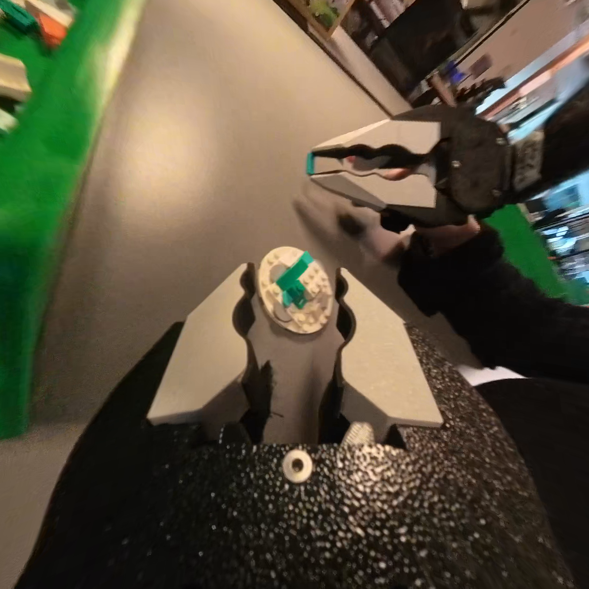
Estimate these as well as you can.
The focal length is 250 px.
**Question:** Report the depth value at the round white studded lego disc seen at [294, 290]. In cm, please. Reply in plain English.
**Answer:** Along the camera's viewing axis, the round white studded lego disc seen at [294, 290] is 15.6cm out.

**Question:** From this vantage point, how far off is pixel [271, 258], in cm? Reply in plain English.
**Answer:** In this image, the depth of pixel [271, 258] is roughly 17.0cm.

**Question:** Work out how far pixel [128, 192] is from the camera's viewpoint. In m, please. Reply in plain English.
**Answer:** The camera sees pixel [128, 192] at a depth of 0.127m.

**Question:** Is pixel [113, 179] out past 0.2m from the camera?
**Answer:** no

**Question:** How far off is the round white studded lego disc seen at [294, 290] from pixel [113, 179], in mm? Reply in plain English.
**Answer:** A straight line from pixel [113, 179] to the round white studded lego disc seen at [294, 290] would be 111mm long.

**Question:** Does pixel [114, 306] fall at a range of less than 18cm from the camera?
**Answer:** yes

